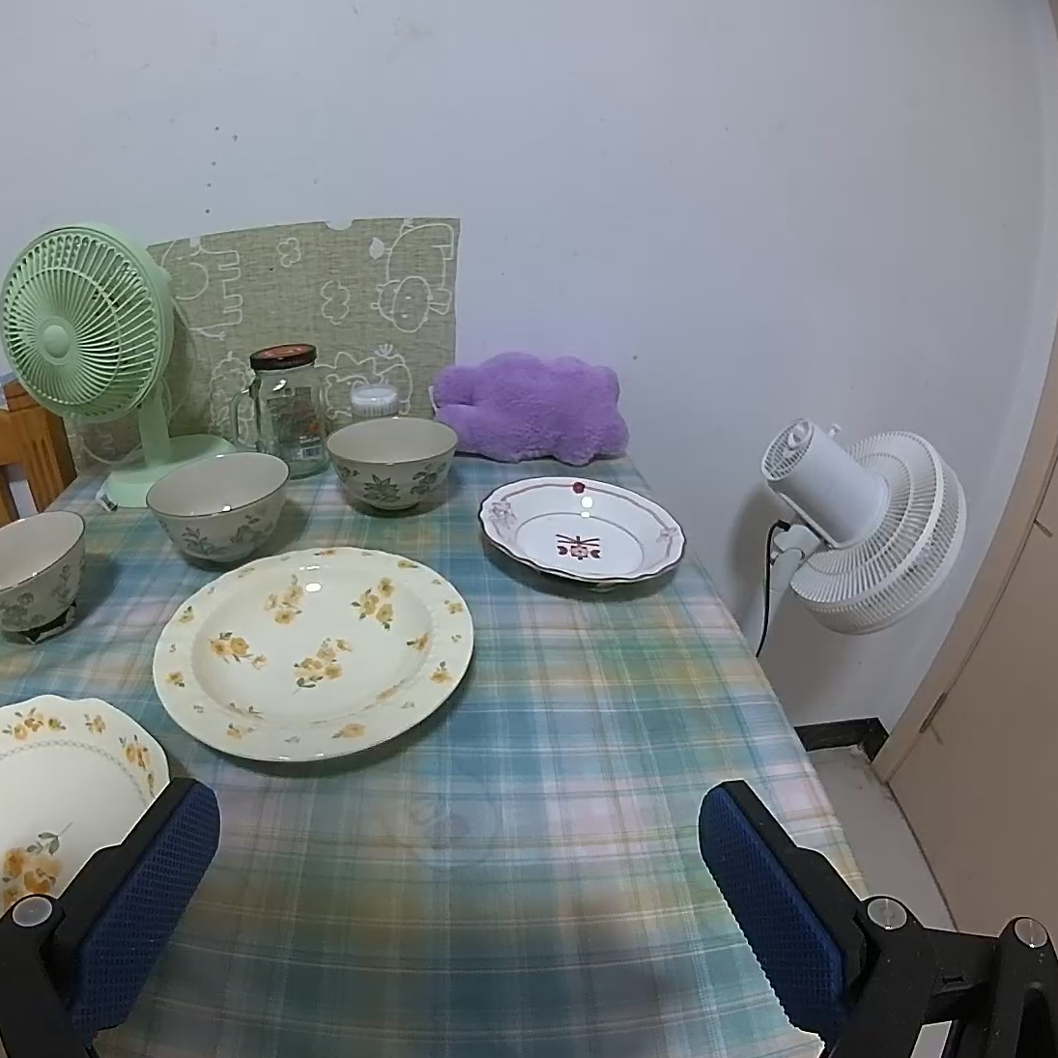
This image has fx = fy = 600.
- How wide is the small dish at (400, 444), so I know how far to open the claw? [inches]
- approximately 4.1 in
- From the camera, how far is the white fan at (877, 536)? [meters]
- approximately 0.582 m
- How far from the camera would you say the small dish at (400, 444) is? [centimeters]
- approximately 58.0 cm
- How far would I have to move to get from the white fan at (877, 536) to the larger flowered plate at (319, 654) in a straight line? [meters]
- approximately 0.638 m
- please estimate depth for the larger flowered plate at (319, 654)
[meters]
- approximately 0.392 m
